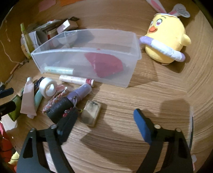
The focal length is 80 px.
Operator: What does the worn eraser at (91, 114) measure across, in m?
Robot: approximately 0.027 m
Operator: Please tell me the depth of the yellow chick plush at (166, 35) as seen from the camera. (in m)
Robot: approximately 0.132 m
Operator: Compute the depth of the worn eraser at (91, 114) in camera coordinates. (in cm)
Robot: approximately 11.9 cm
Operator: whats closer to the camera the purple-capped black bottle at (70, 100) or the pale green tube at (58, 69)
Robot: the purple-capped black bottle
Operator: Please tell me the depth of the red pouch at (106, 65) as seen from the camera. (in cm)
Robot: approximately 12.7 cm
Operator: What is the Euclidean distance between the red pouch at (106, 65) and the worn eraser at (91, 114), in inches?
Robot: approximately 3.2 in
